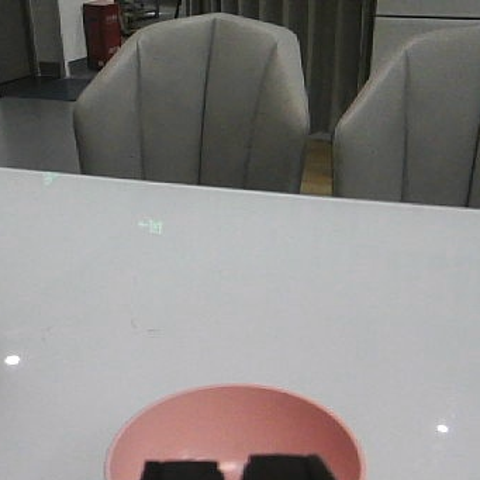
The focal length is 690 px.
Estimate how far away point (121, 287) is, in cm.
68.0
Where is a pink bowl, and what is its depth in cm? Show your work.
Position in the image: (223, 422)
Opposite edges: (108, 454), (353, 436)
Size in the image = √((353 − 108)² + (454 − 436)²) = 246 px
True size ≈ 13.8 cm
Distance from the camera = focal length × true size ÷ size in the image = 690 × 13.8 ÷ 246 = 38.7 cm
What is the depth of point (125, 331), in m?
0.60
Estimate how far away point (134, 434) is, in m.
0.39
